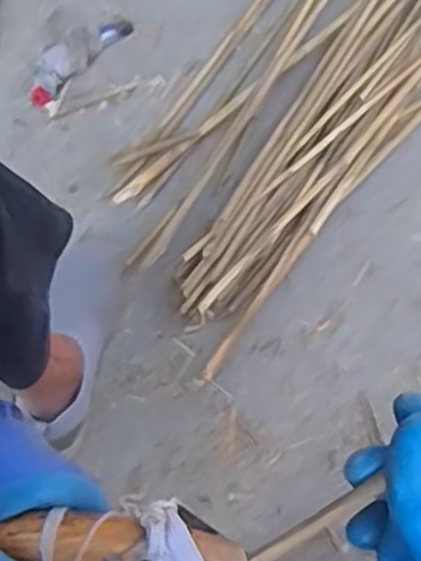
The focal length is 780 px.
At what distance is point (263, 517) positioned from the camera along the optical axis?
34.63 inches

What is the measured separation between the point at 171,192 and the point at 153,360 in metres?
0.209

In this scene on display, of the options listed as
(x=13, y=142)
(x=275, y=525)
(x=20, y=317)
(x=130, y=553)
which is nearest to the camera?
(x=130, y=553)

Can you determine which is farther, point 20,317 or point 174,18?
point 174,18

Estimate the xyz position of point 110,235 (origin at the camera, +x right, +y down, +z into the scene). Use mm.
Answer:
(-121, -54, 946)

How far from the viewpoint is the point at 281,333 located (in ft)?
3.076

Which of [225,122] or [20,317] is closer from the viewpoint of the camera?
[20,317]

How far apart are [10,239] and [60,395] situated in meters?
0.251

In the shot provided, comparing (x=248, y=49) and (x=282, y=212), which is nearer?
(x=282, y=212)

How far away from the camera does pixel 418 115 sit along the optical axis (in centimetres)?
101.1

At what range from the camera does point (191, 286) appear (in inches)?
35.08

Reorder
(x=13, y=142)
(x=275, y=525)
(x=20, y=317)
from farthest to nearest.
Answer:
(x=13, y=142)
(x=275, y=525)
(x=20, y=317)

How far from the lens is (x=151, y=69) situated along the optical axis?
3.308 ft

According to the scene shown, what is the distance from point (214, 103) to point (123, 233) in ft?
0.671

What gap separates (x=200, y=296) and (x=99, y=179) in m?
0.204

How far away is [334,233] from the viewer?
978 mm

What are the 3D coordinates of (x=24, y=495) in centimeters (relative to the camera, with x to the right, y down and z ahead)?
(-7.2, 8.2, 29.2)

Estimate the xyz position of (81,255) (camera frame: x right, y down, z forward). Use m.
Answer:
(-0.154, -0.029, 0.929)

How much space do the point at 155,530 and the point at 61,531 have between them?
39 millimetres

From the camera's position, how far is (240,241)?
2.942 ft

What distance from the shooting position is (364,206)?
98.7cm

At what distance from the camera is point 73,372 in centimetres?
79.3

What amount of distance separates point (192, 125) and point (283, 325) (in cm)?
27.6
